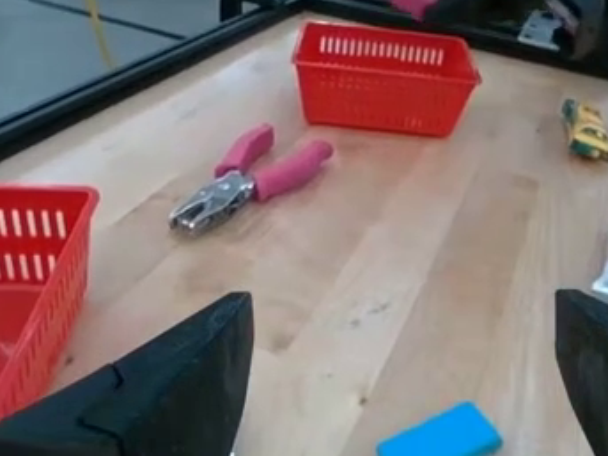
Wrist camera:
Input: Could you estimate how far the point at [350, 142] is from the camera (inches)? Roughly is fine. Digits only.
Output: 18
Input: The point at [591, 119] is how far from the camera (inches)? Roughly is fine. Digits only.
Output: 19
Input: Out of the point at [231, 419] and the point at [396, 206], which is closer in?
Output: point at [231, 419]
Input: Would you say the point at [374, 86] or the point at [18, 57] is farther from the camera?
Output: point at [18, 57]
